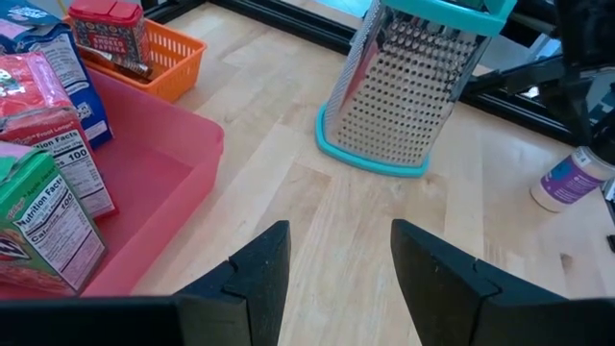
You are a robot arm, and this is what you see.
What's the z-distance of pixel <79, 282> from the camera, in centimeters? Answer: 22.3 cm
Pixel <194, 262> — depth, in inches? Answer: 10.5 in
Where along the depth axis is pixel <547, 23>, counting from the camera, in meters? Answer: 0.713 m
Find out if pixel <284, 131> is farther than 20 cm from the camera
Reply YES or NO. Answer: YES
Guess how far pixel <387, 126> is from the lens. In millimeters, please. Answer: 350 mm
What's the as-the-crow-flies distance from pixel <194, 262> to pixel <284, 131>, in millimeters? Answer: 197 mm
